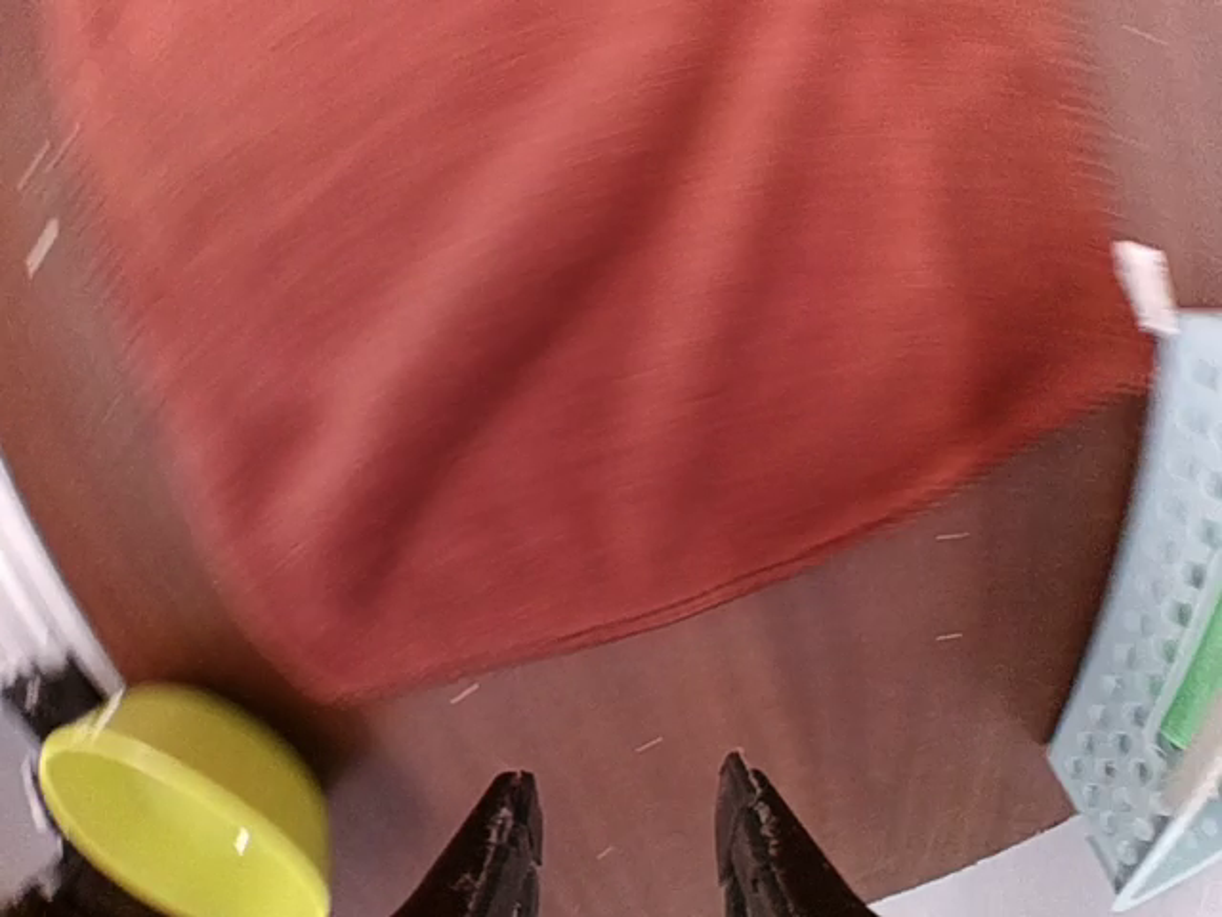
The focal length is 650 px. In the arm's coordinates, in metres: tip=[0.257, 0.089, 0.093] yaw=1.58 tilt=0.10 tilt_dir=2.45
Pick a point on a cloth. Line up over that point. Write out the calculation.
Cloth: pixel (545, 319)
Where the gripper would land: (606, 555)
Offset right in the image ≈ -0.012 m
Offset up in the image ≈ 0.063 m
Image right, in the arm's axes = (cos(yaw), sin(yaw)) = (cos(1.58), sin(1.58)) = (-0.009, 1.000)
Image up, in the arm's axes = (-sin(yaw), cos(yaw)) = (-1.000, -0.009)
Move = offset right × image right + offset up × image up = -0.012 × (-0.009, 1.000) + 0.063 × (-1.000, -0.009) = (-0.063, -0.013) m
Target = tip + move = (0.257, 0.089) + (-0.063, -0.013) = (0.194, 0.076) m
Distance to move = √((-0.063)² + (-0.013)²) = 0.064 m
Lined up to begin with (within 0.02 m)? 0.064 ≥ 0.02, so no
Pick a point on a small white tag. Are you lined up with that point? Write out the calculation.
Small white tag: pixel (1142, 272)
Where the gripper would land: (606, 555)
Offset right in the image ≈ 0.170 m
Offset up in the image ≈ 0.082 m
Image right, in the arm's axes = (cos(yaw), sin(yaw)) = (cos(1.58), sin(1.58)) = (-0.009, 1.000)
Image up, in the arm's axes = (-sin(yaw), cos(yaw)) = (-1.000, -0.009)
Move = offset right × image right + offset up × image up = 0.170 × (-0.009, 1.000) + 0.082 × (-1.000, -0.009) = (-0.084, 0.169) m
Target = tip + move = (0.257, 0.089) + (-0.084, 0.169) = (0.173, 0.258) m
Distance to move = √((-0.084)² + 0.169²) = 0.189 m
Lined up (within 0.02 m)? 0.189 ≥ 0.02, so no
